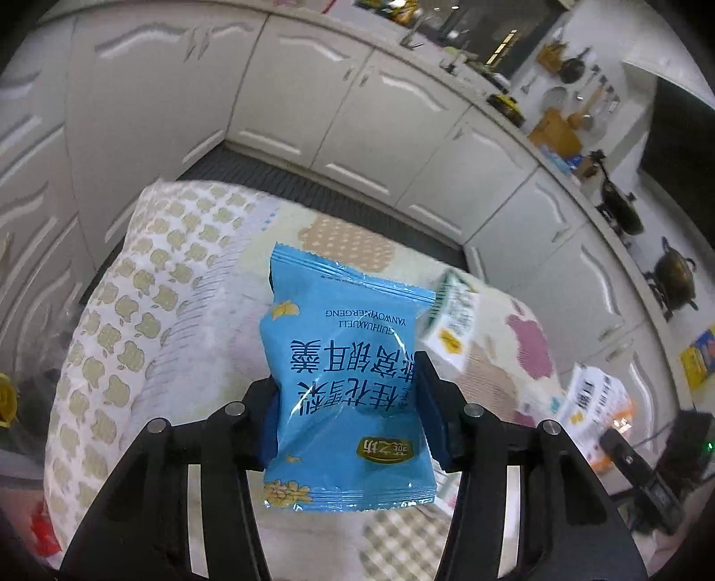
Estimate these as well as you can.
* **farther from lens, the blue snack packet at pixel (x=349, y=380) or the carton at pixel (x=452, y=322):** The carton
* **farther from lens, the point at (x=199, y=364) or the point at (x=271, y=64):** The point at (x=271, y=64)
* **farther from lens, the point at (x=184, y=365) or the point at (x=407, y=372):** The point at (x=184, y=365)
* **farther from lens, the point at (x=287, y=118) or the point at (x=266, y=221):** The point at (x=287, y=118)
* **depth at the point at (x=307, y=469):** 8.0cm
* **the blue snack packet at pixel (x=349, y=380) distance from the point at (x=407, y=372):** 2.4cm
